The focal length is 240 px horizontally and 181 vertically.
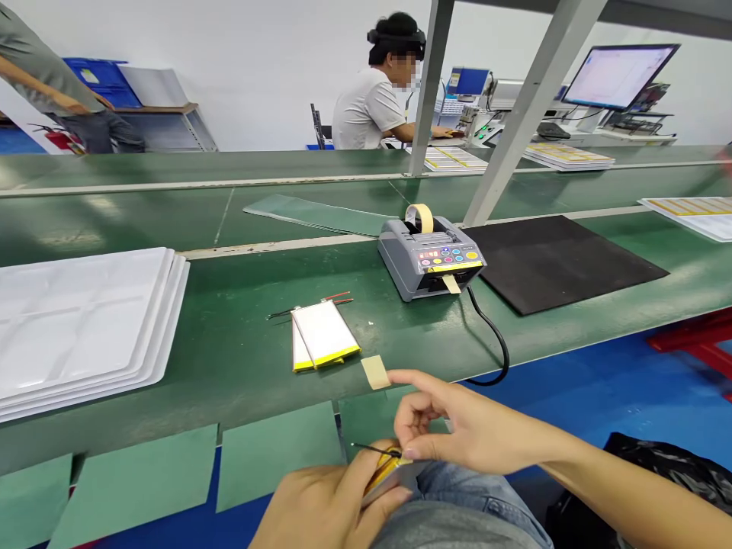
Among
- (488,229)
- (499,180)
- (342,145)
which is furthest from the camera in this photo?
(342,145)

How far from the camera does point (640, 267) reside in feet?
1.635

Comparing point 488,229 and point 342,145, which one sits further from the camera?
point 342,145

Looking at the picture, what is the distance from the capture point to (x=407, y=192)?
3.122 feet

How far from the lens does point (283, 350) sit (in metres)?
0.363

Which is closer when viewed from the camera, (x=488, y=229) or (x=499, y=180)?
(x=499, y=180)

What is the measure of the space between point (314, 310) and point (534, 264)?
480mm

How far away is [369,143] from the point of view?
125.4 centimetres

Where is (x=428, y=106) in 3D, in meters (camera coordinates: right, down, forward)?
(0.184, -0.657, 0.682)

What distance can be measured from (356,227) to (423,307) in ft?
1.114

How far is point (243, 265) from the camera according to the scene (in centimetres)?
50.7

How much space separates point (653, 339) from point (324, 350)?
2.062m

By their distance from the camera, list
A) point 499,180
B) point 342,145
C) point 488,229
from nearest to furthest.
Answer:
point 499,180
point 488,229
point 342,145

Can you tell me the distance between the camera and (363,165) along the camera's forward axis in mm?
1362

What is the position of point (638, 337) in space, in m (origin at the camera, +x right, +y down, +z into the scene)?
(1.639, 0.502, 1.285)

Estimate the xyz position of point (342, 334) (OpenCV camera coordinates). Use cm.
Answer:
(-3.2, 11.3, 34.9)

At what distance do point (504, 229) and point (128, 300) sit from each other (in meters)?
0.766

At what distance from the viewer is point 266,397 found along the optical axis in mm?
316

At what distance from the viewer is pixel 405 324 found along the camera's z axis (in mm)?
400

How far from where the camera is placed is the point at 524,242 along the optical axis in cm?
56.0

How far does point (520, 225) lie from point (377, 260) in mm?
421

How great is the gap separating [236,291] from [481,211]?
23.22 inches
